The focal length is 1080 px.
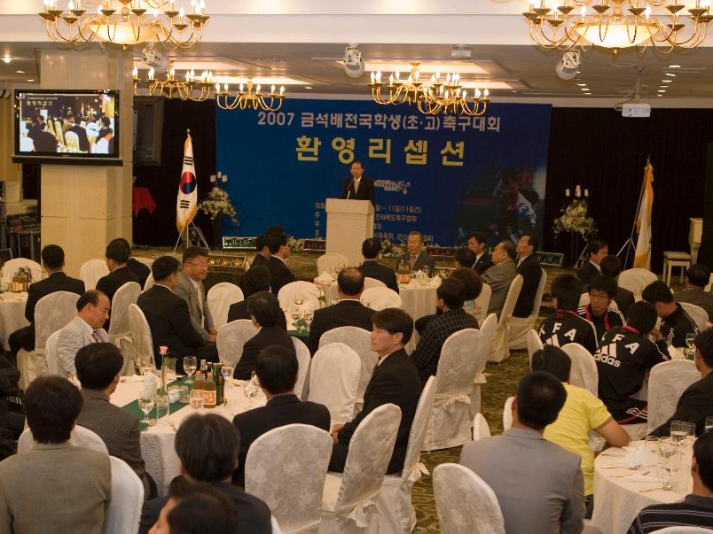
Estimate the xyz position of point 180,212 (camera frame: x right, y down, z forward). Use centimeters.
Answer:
(-286, -88, 1756)

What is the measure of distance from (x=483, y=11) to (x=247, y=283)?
392 centimetres

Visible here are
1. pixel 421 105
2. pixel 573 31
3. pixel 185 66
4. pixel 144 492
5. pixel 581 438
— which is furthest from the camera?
pixel 421 105

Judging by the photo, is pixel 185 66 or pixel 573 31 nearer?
pixel 573 31

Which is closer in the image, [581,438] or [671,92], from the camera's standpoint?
[581,438]

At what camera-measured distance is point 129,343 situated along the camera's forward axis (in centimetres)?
880

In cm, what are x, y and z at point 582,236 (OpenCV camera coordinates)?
(429, -58, 2089)

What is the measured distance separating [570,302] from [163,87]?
9.35 metres

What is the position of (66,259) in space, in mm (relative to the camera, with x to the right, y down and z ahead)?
(-3398, -95, 12591)

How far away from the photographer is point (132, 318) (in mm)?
7848

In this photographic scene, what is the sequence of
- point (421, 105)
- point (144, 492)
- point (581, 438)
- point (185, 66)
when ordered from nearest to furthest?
point (144, 492), point (581, 438), point (185, 66), point (421, 105)

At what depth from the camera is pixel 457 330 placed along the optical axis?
7583 millimetres

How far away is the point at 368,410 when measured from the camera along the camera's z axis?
18.7ft

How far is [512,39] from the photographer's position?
34.7ft

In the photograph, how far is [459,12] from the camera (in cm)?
1035

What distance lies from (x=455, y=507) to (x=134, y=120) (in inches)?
403

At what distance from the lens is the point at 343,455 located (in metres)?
5.39

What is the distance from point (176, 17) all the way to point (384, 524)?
614 cm

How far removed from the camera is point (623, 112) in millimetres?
11678

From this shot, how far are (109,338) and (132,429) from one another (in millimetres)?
3422

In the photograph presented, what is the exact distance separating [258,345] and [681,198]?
16227 millimetres

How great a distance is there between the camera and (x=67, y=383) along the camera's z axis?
3.74 metres

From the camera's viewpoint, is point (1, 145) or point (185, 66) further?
point (1, 145)
